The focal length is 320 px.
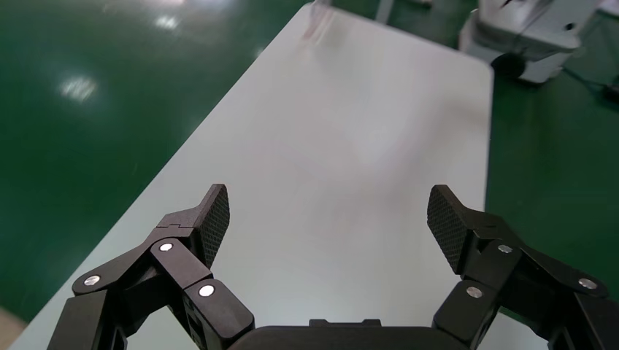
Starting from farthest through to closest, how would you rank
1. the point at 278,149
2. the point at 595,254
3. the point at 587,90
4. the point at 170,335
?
the point at 587,90, the point at 595,254, the point at 278,149, the point at 170,335

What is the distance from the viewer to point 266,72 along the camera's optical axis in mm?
651

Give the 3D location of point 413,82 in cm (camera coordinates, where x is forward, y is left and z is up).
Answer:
(73.8, -24.1, 22.4)

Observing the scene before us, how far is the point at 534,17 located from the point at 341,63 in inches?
45.50

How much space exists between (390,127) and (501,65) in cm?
126.8

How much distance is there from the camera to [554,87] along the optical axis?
1596 mm

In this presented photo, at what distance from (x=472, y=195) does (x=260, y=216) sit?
1.324 ft

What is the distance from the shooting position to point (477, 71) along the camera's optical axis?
32.12 inches

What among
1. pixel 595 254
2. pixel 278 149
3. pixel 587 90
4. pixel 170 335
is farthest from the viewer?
pixel 587 90

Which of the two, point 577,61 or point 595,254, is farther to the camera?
point 577,61

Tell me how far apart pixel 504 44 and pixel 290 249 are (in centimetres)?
153.9

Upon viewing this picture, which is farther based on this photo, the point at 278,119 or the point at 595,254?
the point at 595,254

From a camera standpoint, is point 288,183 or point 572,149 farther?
point 572,149

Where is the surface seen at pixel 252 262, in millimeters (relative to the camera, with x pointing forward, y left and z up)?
(459, 84, -121)

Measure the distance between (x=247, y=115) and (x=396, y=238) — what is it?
0.342 metres

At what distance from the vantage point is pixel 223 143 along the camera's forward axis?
0.545 meters

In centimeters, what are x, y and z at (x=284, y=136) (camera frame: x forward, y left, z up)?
(58.0, 4.7, 7.7)

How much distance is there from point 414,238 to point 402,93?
1.120 feet

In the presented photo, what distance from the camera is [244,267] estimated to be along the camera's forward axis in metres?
0.452

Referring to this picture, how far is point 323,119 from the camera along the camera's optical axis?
0.621 metres

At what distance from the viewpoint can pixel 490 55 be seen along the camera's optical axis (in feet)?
5.002

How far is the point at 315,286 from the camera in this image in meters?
0.461

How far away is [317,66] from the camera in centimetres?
69.3
